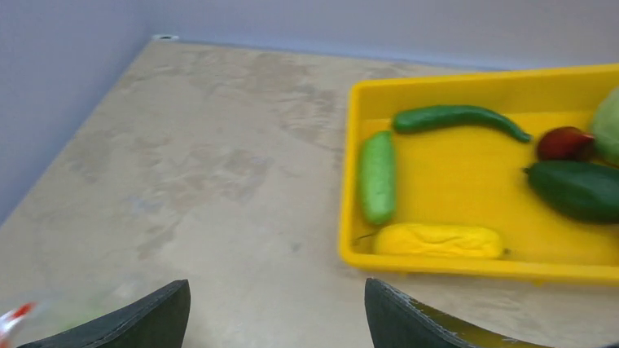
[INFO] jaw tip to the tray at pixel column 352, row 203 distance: 24 cm
